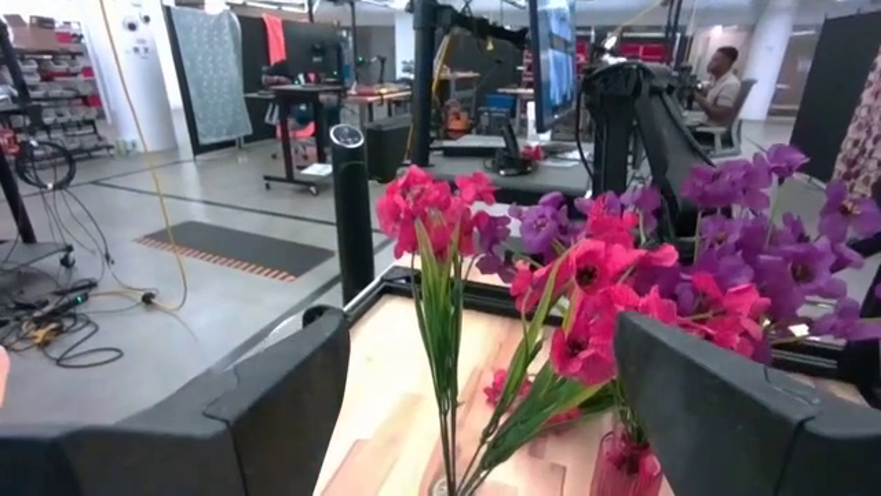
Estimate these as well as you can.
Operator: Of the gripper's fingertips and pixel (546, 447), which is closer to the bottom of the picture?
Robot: Pixel (546, 447)
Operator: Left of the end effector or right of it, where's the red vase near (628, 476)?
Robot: Right
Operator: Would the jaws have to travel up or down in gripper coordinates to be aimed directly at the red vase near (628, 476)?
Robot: Down
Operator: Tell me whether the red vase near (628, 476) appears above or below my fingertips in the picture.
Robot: Below
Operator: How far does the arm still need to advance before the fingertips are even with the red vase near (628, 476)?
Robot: 174 mm
